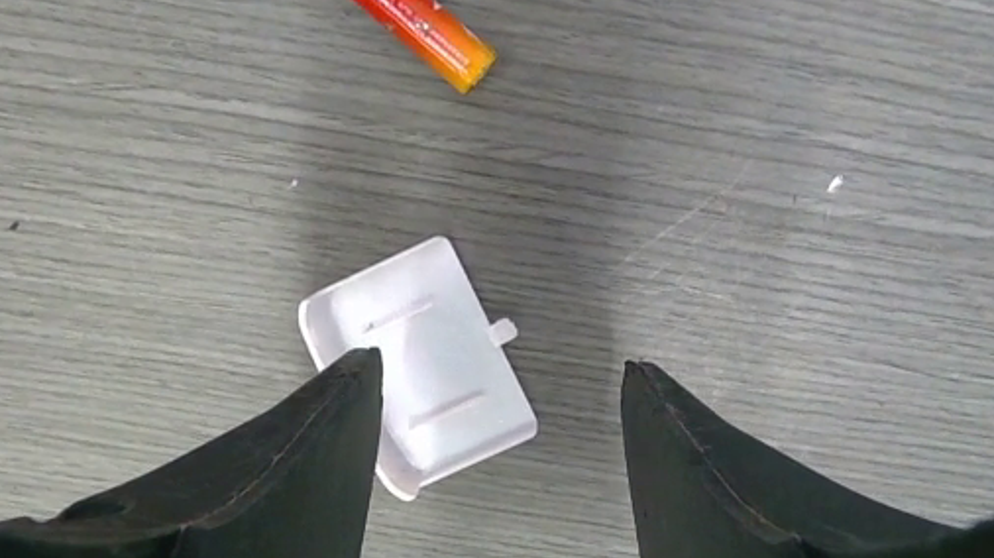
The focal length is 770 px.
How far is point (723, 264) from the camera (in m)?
0.16
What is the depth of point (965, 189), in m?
0.16
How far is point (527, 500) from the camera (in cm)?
17.3
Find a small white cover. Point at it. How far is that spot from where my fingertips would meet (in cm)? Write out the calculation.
Where the fingertips would meet: at (499, 373), depth ≈ 14.9 cm
Small white cover: at (456, 403), depth ≈ 16.8 cm
Ahead = object depth − fingertip depth = 16.8 − 14.9 = 1.9 cm
Right of the fingertips ≈ -1.0 cm
Down from the fingertips ≈ 0.9 cm
Total distance = √(ahead² + right² + down²) = √(1.9² + (-1.0)² + 0.9²) = 2.3 cm
